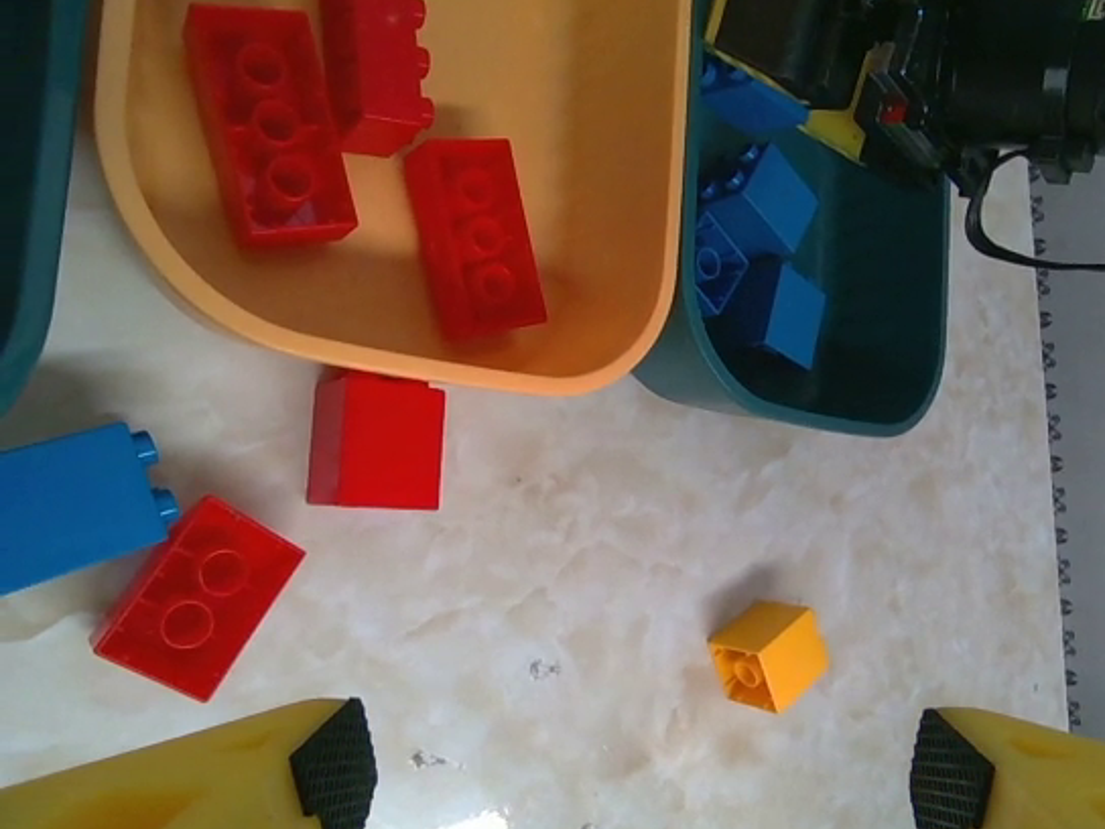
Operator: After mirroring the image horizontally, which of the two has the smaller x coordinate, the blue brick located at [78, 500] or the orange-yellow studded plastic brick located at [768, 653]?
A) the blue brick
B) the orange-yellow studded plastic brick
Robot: B
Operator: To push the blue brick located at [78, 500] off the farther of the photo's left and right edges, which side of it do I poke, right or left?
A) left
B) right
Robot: A
